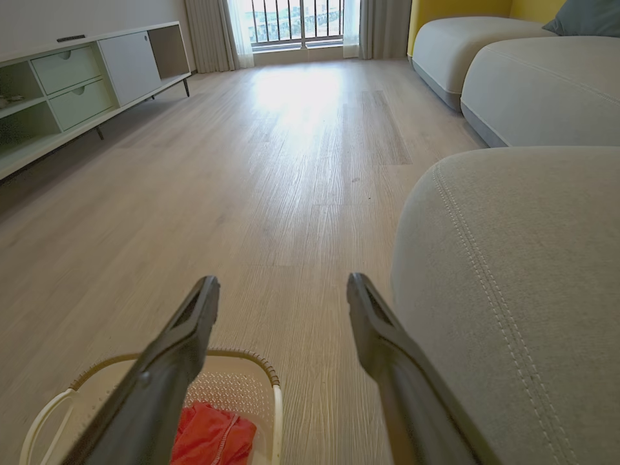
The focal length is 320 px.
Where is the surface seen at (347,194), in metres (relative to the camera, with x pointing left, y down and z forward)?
(-0.120, -0.123, 1.067)

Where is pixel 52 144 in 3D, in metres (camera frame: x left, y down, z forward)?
(1.039, -0.358, 1.186)

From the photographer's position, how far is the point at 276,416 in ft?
1.19

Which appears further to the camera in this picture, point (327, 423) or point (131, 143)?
point (131, 143)

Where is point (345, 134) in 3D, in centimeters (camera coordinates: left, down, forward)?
(-16.3, -45.5, 150.4)

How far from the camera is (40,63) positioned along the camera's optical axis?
1.12m

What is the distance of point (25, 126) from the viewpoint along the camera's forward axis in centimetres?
121.7

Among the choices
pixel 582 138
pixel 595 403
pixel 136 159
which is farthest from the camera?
pixel 136 159

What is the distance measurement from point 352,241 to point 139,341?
0.56 m

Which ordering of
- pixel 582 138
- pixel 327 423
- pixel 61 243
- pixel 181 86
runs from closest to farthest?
pixel 327 423 → pixel 582 138 → pixel 61 243 → pixel 181 86

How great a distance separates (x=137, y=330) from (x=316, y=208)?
0.60m

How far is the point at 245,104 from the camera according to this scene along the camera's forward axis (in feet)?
6.77

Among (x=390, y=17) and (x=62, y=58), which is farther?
(x=390, y=17)

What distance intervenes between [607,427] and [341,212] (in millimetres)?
821

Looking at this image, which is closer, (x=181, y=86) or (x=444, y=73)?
(x=444, y=73)

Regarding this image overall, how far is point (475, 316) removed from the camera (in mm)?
276

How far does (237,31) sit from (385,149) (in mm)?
2461

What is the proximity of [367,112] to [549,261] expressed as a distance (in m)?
1.61

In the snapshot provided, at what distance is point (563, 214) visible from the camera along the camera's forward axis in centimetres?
31.2

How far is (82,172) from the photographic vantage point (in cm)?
137.1

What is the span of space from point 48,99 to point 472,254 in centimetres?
157.4

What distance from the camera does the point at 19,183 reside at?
1.34 meters

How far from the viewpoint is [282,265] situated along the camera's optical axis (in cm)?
80.1
